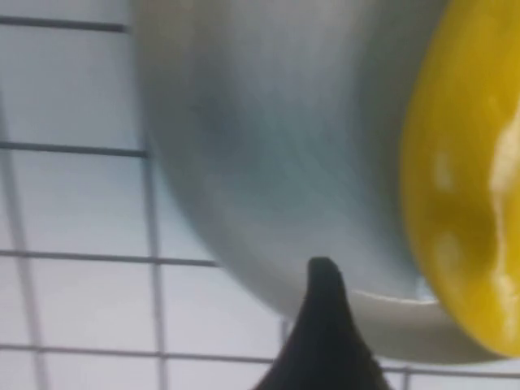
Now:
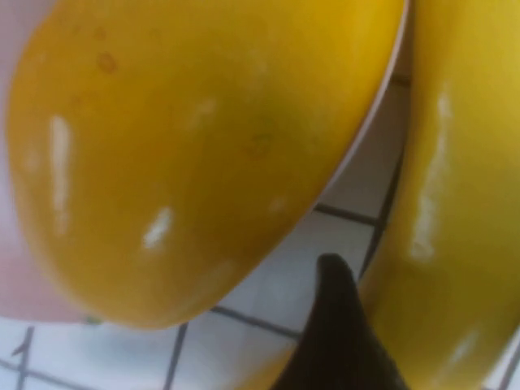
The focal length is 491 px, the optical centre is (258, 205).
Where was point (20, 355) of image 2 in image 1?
out of view
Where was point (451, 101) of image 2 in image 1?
out of view
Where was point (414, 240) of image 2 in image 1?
out of view
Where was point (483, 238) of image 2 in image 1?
out of view
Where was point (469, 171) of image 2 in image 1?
out of view
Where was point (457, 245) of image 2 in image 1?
out of view
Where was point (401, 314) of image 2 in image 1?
out of view
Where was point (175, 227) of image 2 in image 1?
out of view
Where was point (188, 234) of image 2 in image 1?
out of view
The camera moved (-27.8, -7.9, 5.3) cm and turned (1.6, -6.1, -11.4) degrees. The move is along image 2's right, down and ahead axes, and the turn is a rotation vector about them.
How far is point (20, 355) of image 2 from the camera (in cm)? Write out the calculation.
Match in image 1: out of view, so can't triangulate
Depth ~ 17.3 cm
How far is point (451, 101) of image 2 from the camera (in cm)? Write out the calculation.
Match in image 1: out of view, so can't triangulate
Depth ~ 10.5 cm
